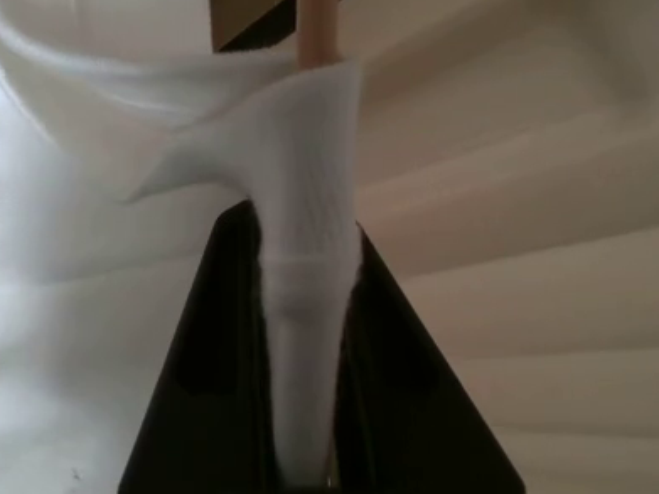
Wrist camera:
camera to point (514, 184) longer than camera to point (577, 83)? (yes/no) yes
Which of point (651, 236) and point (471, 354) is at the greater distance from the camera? point (471, 354)
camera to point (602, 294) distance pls 678 mm
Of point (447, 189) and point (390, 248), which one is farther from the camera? point (390, 248)
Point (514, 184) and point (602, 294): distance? 171 mm
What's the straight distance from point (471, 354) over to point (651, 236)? 340 mm
